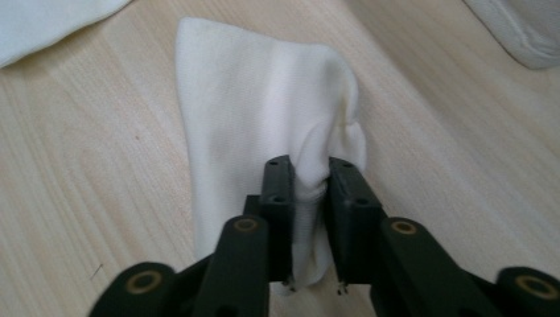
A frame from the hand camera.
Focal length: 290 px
the spot at pixel [163, 211] or the small sock located at [264, 126] nearer to camera Answer: small sock located at [264, 126]
